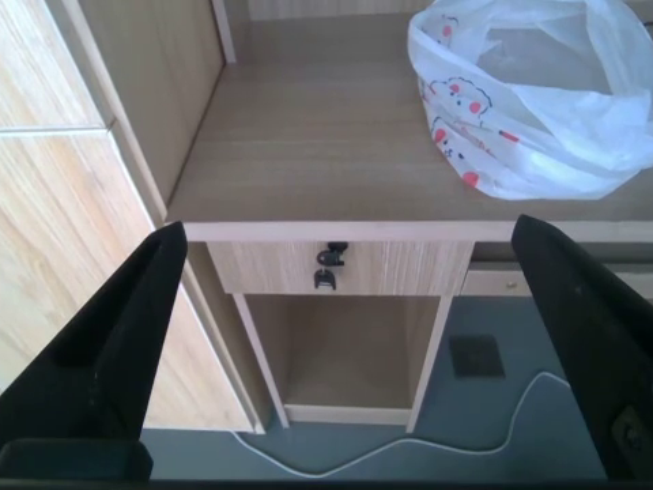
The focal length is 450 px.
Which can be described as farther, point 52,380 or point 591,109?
point 591,109

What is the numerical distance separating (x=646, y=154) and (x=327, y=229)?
273mm

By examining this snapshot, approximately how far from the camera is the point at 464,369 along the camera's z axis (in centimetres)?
106.5

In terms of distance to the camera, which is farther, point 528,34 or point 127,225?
point 528,34

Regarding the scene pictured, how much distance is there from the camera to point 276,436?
97.1 cm

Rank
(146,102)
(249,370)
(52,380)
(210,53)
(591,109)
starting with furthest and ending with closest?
(249,370) > (210,53) > (146,102) > (591,109) > (52,380)

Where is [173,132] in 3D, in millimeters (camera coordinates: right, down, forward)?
(-161, -118, 468)

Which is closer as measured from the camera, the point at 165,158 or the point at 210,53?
the point at 165,158

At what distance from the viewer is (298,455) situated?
95.1cm

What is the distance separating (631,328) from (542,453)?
105.0 centimetres

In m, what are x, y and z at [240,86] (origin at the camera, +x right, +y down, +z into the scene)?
(-0.115, -0.211, 0.598)

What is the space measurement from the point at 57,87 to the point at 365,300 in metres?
0.805

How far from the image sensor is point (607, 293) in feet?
0.321

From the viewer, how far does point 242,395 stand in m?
0.785

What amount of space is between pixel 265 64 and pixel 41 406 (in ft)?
2.054

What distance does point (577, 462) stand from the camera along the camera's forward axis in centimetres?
94.9

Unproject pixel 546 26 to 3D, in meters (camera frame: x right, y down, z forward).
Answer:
(0.266, -0.264, 0.556)

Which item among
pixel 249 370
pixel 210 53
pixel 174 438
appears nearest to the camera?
pixel 210 53

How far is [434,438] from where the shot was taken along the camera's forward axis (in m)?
0.982

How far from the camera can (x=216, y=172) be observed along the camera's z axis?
491mm

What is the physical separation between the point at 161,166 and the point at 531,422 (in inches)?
37.59

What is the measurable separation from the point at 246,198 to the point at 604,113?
0.320 meters

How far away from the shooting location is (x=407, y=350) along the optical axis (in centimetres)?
94.2
